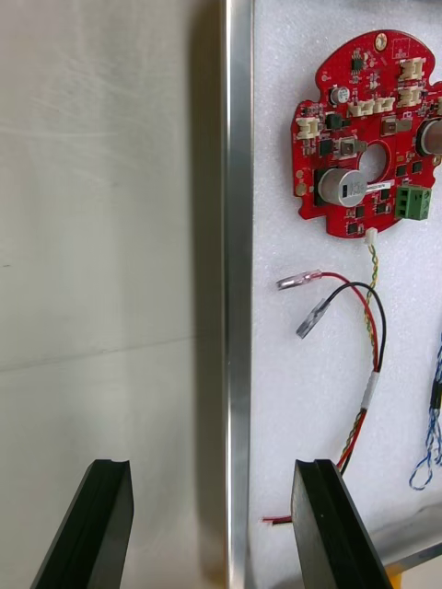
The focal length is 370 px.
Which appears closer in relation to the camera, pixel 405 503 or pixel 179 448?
pixel 179 448

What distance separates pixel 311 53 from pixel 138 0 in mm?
80

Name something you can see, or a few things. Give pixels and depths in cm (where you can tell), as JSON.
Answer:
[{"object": "table", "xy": [92, 231], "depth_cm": 15.2}, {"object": "loaded board", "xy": [364, 139]}]

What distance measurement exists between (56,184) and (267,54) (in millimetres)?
109

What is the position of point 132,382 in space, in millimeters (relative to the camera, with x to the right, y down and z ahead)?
(-39, 42, 173)

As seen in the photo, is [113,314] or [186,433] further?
[186,433]

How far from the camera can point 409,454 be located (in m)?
0.265

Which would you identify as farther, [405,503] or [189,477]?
[405,503]

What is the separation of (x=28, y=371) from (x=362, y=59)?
0.208 m

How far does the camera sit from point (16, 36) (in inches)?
5.06

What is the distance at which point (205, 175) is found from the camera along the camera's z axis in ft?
0.538

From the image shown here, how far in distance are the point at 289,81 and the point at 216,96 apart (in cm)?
3.7

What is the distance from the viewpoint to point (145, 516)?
0.635 ft

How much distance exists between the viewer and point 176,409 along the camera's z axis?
185mm

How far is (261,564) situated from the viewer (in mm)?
238

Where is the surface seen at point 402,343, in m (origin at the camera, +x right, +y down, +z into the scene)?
(0.123, 0.032, 0.234)

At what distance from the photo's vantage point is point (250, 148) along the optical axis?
160 mm

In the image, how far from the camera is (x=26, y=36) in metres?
0.130
